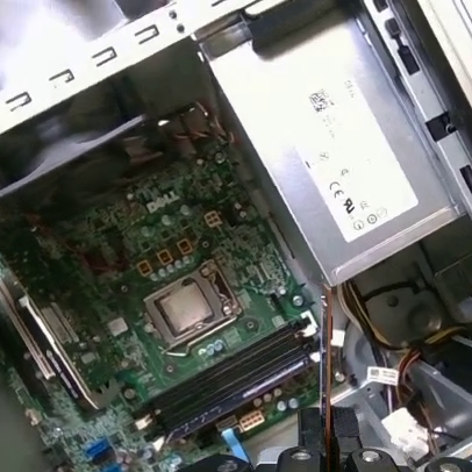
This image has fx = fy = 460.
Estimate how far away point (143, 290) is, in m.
0.37
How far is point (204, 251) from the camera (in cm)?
37.2
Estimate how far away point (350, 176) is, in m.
0.23
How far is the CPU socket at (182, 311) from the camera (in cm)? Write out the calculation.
Physical size ≈ 6.7 cm
Opposite edges: (156, 327), (228, 286)
Size in the image = √((228 − 156)² + (327 − 286)²) = 83 px
Depth = focal length × physical size / size in the image = 460 × 6.7 / 83 = 37.1 cm
